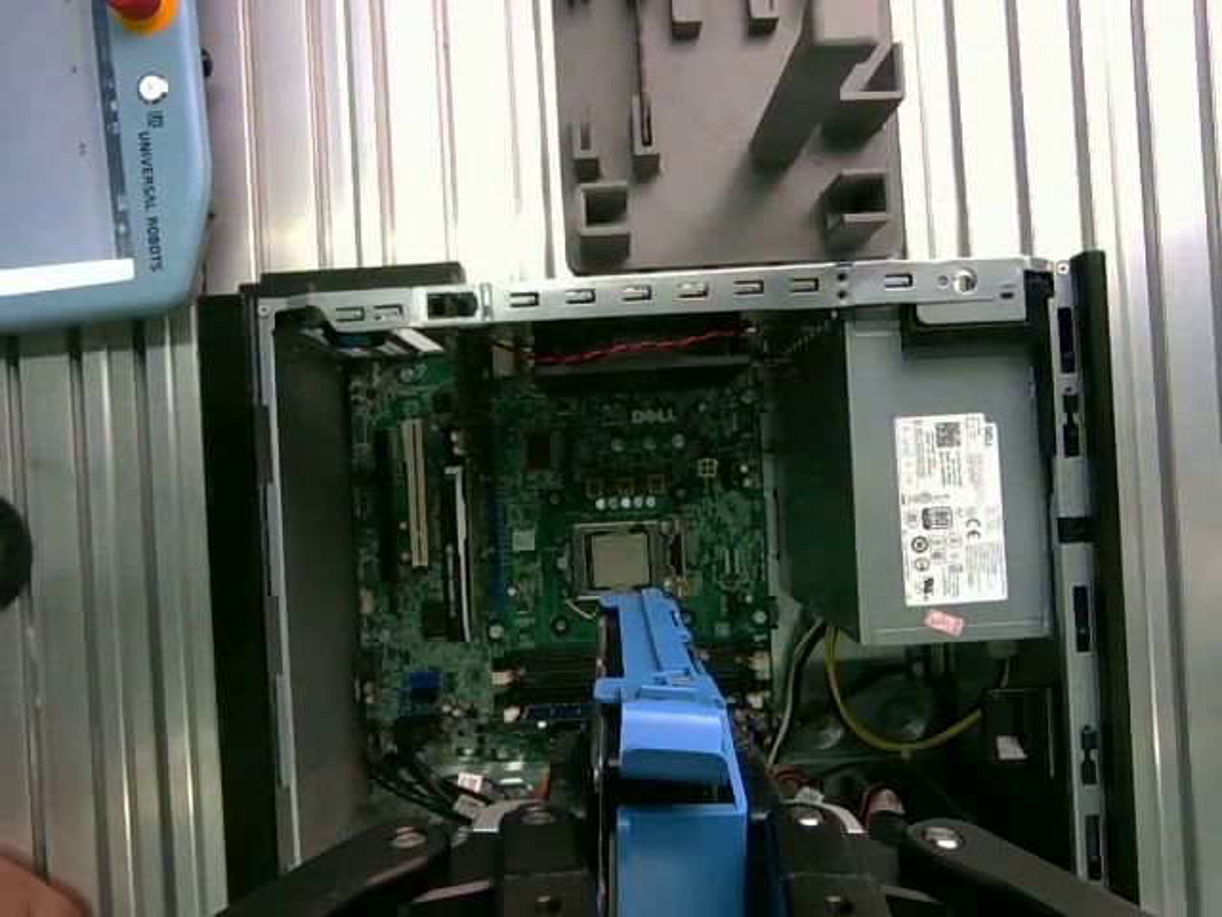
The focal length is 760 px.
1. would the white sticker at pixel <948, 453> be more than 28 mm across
Yes
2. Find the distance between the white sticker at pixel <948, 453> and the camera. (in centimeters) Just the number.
30.9
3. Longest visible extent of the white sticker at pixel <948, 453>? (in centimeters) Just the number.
7.7
